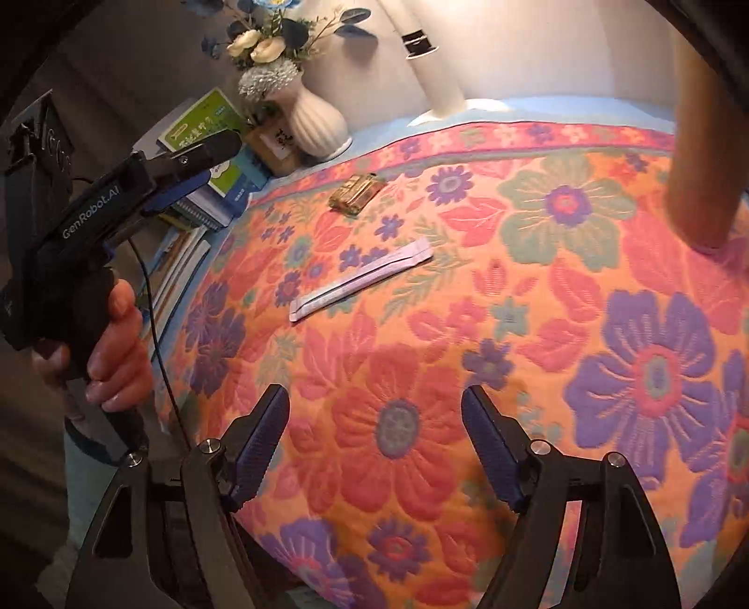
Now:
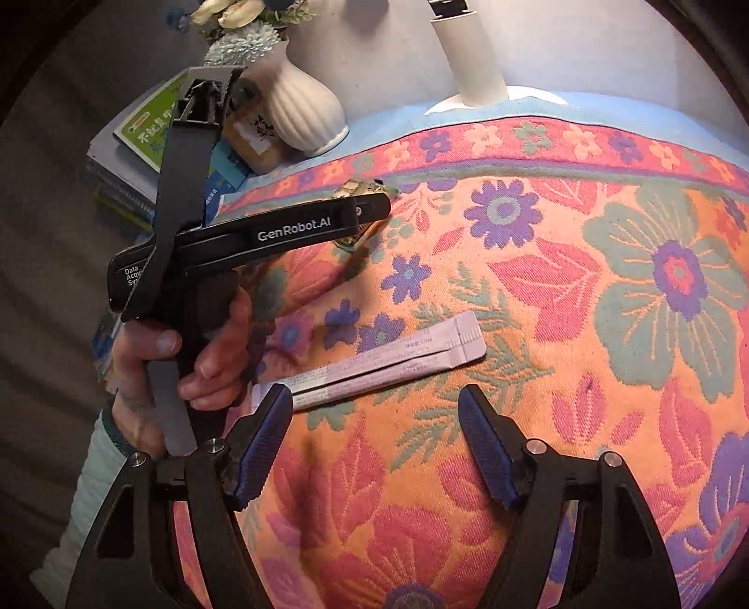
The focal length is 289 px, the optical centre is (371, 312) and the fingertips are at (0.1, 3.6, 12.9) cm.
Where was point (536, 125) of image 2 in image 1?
[475, 128]
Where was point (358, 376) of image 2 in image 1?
[360, 278]
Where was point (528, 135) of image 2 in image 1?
[468, 136]
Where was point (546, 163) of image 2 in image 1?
[479, 152]
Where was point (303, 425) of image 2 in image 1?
[326, 316]
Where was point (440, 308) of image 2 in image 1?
[408, 239]
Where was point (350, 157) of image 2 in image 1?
[353, 160]
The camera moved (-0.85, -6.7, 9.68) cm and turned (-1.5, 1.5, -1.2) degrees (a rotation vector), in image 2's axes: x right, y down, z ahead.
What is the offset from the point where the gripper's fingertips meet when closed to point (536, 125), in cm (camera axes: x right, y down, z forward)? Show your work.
Same point in image 1: (475, 128)
Lens distortion: too large to triangulate
Depth ≈ 14.6 cm
Right of the camera ≈ 11.6 cm
Down from the camera ≈ -13.1 cm
From the fingertips = (right, down, depth) − fingertips = (11.6, -13.1, 14.6) − (0.1, 3.6, 12.9) = (11.5, -16.7, 1.7) cm
If I closed now, would that point be between the fingertips? no
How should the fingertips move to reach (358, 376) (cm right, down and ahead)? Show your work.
Same point in image 1: (360, 278)
Lens distortion: small
Corrected for the turn = (360, 278) rotated by (1.5, -1.5, 1.2) degrees = (353, 270)
Parallax in y = 270 − 376 = -106 px
Pixels from centre = 270 − 312 = -42 px
Depth = (focal length × move down − pixels from centre × move ahead) ÷ parallax = (289 × (-6.7) − (-42) × 9.68) ÷ (-106) = (-1936.3 − (-406.56)) ÷ (-106) = -1529.74 ÷ (-106) = 14.4 cm
Right of the camera = (x − centre x) × depth ÷ focal length = (358 − 371) × 14.4 ÷ 289 = -0.6 cm
Down from the camera = (y − centre y) × depth ÷ focal length = (376 − 312) × 14.4 ÷ 289 = 3.2 cm
From the fingertips = (right, down, depth) − fingertips = (-0.6, 3.2, 14.4) − (0.1, 3.6, 12.9) = (-0.7, -0.4, 1.5) cm
If I closed now, would that point be between the fingertips? no
